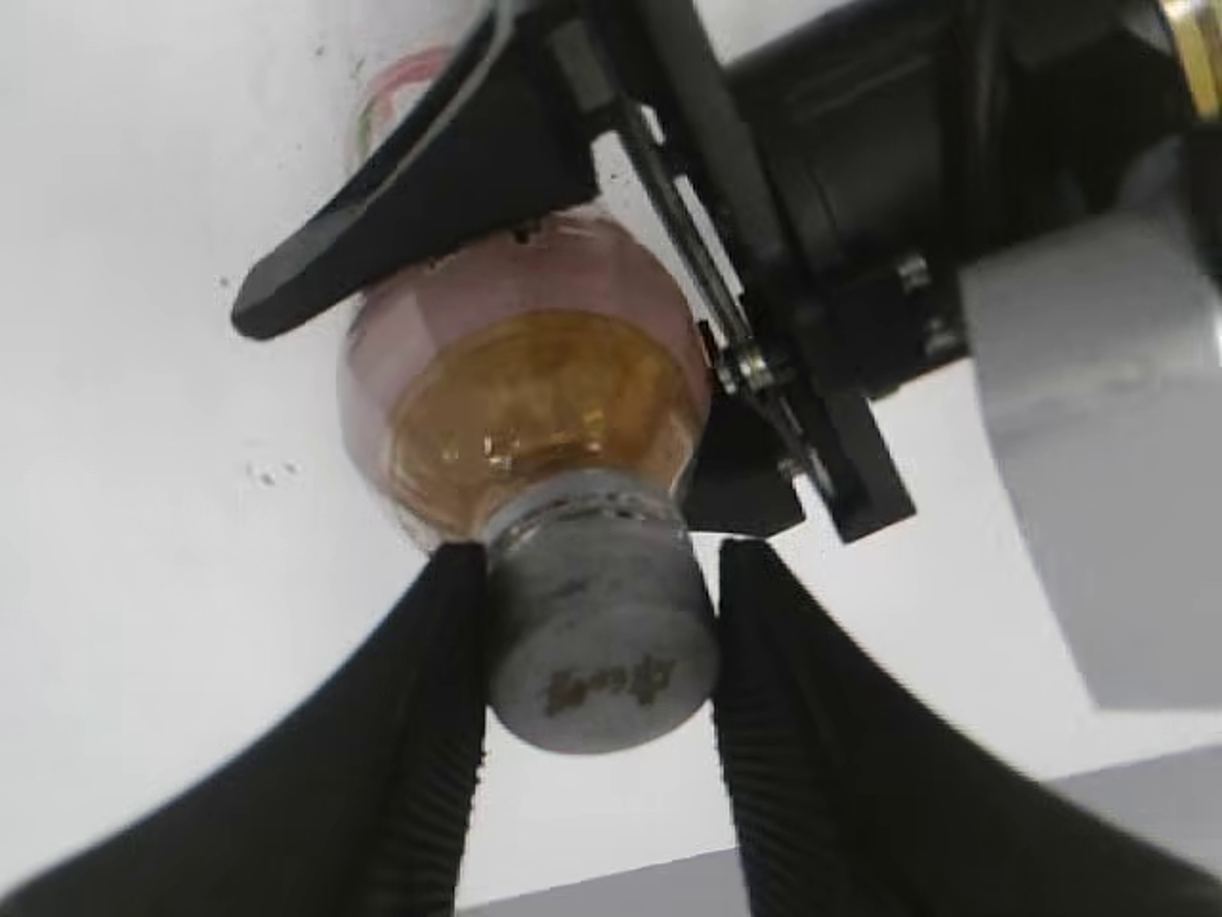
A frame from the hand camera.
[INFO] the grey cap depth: 0.11 m.
